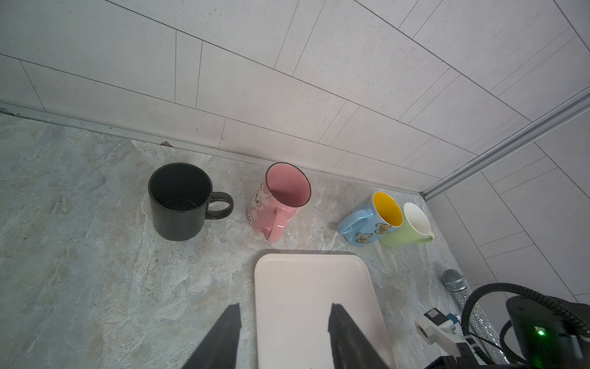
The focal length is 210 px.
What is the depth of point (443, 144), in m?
0.603
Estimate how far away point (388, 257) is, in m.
0.528
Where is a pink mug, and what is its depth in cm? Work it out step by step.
Position in the image: (283, 183)
Endpoints: (254, 228), (299, 169)
Span in pixels = sqrt((299 - 254)^2 + (228 - 169)^2) = 74 px
Real span ≈ 13.3 cm
Distance from the camera = focal length * real span / span in pixels = 210 * 13.3 / 74 = 37.7 cm
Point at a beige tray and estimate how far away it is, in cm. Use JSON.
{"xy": [300, 282], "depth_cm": 38.8}
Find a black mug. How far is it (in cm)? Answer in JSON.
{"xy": [183, 195], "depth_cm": 35.7}
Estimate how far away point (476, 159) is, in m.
0.673
